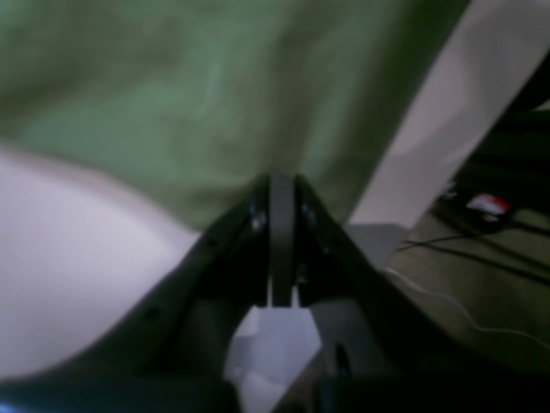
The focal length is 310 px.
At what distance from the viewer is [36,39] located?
12.0 cm

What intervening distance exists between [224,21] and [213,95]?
2.7 centimetres

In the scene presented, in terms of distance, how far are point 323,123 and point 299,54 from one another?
1.08 inches

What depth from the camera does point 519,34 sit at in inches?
4.43

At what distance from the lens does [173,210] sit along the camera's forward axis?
13.9 centimetres

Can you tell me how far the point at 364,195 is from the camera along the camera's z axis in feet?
0.452

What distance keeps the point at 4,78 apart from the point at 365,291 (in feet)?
0.507

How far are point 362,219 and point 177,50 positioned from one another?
0.105 m

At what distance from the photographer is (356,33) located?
0.382 feet

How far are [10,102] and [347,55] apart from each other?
13.7 cm

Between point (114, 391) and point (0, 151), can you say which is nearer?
point (114, 391)

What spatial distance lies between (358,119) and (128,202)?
106mm

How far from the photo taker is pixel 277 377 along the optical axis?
14.6 centimetres

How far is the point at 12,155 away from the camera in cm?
13.8

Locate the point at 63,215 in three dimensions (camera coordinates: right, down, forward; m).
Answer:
(-0.100, 0.004, 0.147)

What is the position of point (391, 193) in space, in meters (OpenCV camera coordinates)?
(0.051, -0.006, 0.136)

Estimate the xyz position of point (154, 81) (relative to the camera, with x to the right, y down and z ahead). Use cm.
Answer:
(-4.9, -5.1, 12.8)

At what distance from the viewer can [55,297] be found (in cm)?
15.9

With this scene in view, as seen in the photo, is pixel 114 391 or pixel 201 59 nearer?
pixel 114 391

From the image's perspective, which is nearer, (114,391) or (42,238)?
(114,391)

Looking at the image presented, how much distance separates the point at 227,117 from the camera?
0.129 m
